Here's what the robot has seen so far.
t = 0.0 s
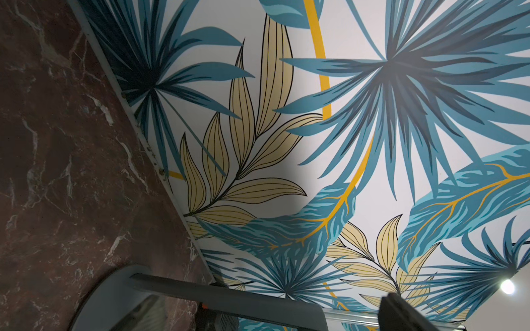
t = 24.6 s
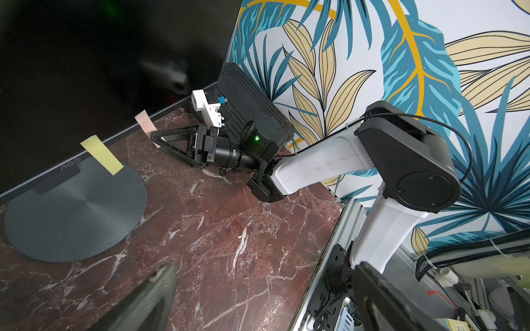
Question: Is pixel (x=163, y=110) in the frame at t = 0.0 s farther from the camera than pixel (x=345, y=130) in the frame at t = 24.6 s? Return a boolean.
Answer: True

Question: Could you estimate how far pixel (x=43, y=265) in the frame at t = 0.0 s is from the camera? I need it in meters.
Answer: 0.301 metres

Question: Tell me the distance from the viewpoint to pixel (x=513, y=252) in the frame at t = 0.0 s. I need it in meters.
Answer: 0.563 metres

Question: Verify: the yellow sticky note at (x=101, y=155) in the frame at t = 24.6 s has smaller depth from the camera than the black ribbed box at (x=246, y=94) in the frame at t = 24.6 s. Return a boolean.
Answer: True

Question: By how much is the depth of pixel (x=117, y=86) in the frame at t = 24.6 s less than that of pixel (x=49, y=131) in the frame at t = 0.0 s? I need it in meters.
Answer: 0.085 metres

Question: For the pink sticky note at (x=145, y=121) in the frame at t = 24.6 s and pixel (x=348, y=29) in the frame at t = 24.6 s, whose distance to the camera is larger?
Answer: Pixel (x=348, y=29) in the frame at t = 24.6 s

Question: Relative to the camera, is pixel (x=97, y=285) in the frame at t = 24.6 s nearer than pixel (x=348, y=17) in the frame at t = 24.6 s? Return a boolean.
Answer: True

